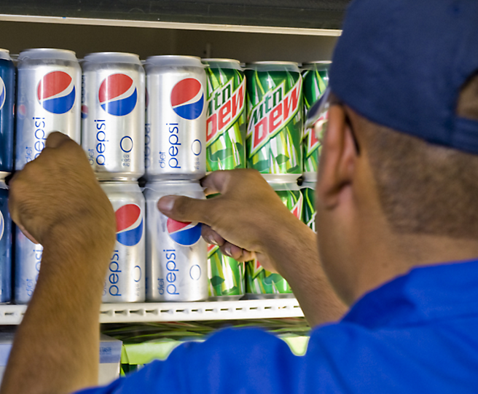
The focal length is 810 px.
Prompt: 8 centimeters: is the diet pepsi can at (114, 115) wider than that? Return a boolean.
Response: False

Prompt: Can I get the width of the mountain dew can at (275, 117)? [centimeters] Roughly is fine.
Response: 6 centimeters

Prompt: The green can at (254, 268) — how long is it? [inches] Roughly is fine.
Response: 5 inches

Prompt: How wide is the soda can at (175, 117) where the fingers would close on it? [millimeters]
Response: 57 millimeters

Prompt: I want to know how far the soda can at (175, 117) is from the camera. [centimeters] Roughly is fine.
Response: 81 centimeters

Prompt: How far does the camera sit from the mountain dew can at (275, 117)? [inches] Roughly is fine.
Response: 34 inches

